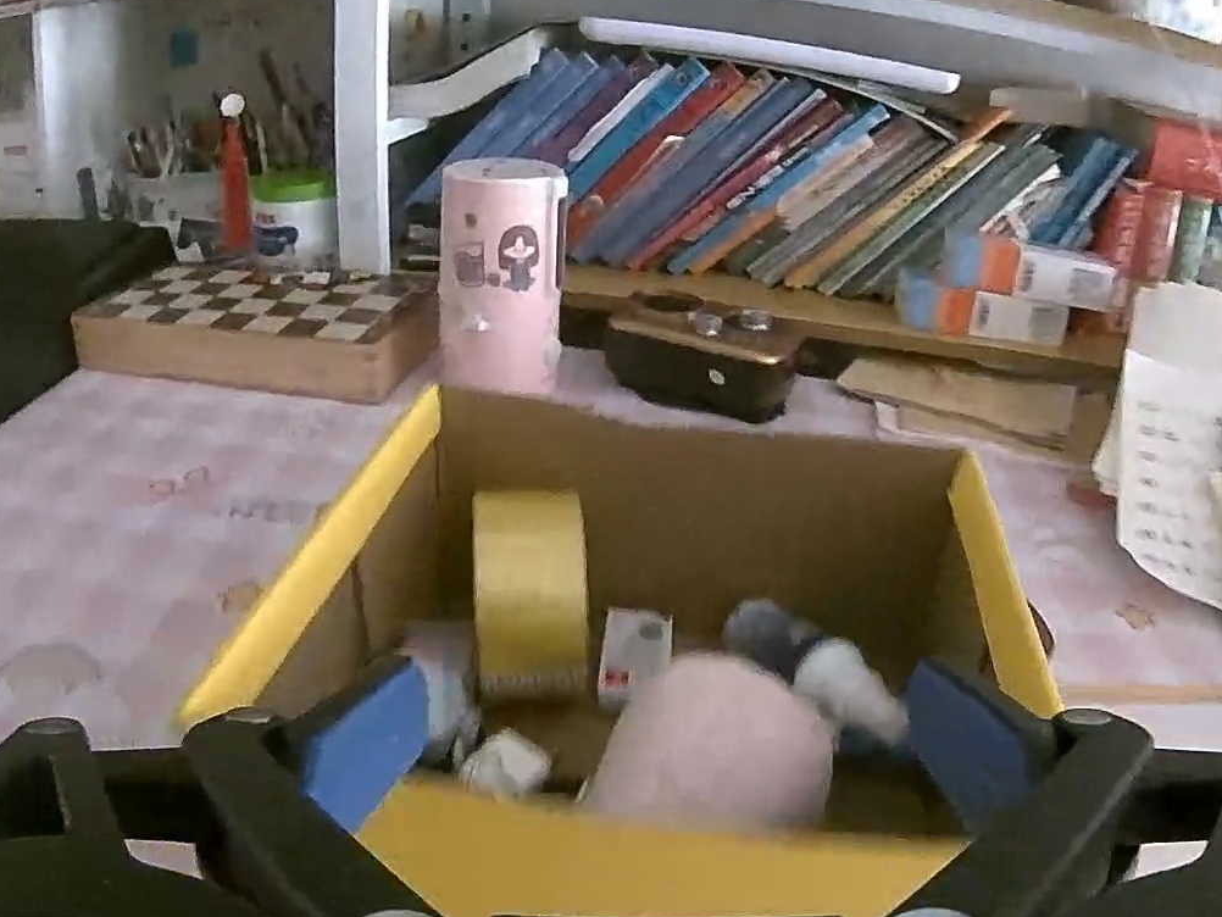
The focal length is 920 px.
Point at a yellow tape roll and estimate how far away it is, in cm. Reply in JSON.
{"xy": [527, 594], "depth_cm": 33.8}
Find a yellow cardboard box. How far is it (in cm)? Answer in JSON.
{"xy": [683, 842], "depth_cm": 19.7}
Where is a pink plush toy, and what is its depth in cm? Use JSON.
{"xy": [716, 739], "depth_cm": 28.7}
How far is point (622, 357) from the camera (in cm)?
66.2
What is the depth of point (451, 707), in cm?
33.5
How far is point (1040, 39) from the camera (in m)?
0.669
